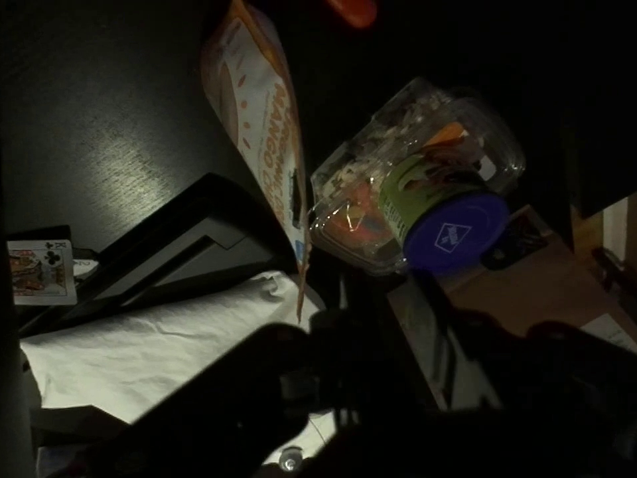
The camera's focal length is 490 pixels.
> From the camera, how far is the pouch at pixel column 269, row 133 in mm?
270
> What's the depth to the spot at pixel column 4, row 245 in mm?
355
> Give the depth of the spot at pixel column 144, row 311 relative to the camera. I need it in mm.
486
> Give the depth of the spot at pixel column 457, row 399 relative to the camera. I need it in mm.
130
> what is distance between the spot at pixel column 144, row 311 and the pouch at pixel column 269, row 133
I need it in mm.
294
